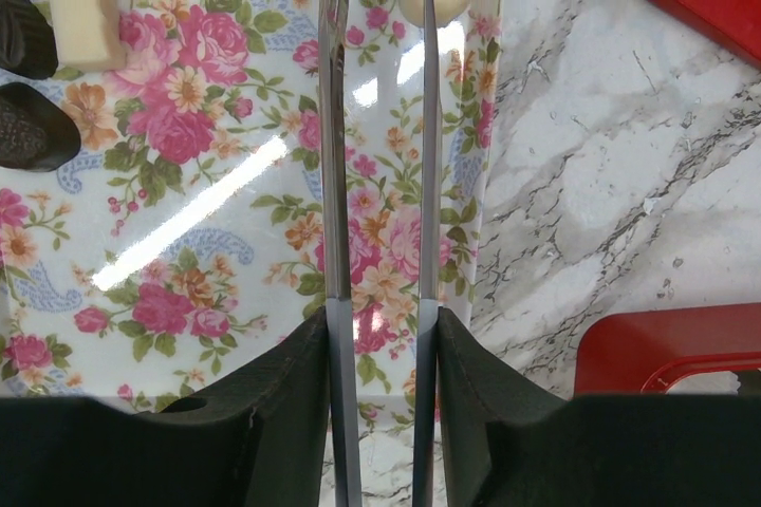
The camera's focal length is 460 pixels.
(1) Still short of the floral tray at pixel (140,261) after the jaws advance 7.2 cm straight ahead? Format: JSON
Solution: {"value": false}
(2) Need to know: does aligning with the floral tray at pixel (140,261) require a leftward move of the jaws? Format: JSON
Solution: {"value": true}
